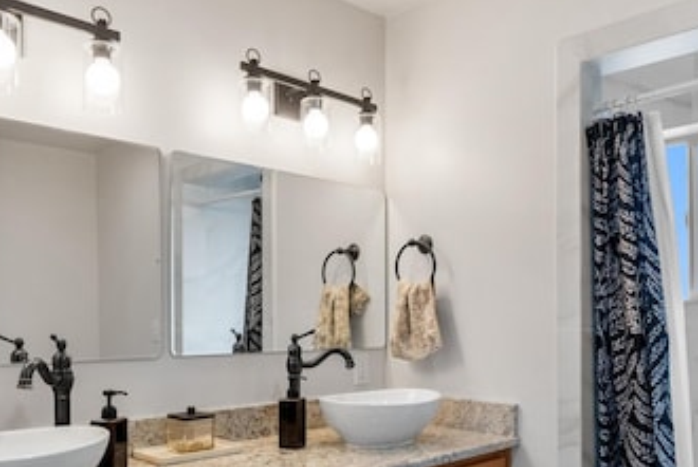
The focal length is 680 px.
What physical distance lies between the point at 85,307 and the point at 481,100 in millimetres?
1504

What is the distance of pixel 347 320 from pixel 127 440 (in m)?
1.02

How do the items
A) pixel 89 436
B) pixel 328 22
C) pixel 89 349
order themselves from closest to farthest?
pixel 89 436 → pixel 89 349 → pixel 328 22

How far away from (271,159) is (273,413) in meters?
0.89

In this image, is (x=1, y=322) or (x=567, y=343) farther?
(x=567, y=343)

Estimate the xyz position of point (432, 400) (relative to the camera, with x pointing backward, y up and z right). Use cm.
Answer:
(-208, -53, 26)

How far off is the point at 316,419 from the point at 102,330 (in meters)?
0.85

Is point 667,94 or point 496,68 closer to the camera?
point 667,94

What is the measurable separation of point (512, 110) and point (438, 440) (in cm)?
115

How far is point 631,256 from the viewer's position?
80.0 inches

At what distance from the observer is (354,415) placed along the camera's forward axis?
1970 millimetres

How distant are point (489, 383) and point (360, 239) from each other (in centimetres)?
75

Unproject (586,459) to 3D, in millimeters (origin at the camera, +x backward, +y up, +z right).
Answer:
(-2053, -714, 750)

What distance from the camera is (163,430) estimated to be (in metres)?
1.98

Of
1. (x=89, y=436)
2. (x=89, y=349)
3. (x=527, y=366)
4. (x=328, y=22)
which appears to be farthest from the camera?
(x=328, y=22)

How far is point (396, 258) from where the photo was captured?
8.83ft

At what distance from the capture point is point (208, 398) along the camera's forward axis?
2.15m

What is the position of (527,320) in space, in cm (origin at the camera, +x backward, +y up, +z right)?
(-224, -29, 60)

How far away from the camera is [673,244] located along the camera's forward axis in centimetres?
204

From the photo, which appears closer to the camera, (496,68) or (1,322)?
(1,322)

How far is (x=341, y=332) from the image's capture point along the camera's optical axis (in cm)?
252

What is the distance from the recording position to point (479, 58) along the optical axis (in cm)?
250

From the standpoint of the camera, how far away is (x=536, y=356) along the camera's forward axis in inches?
86.9
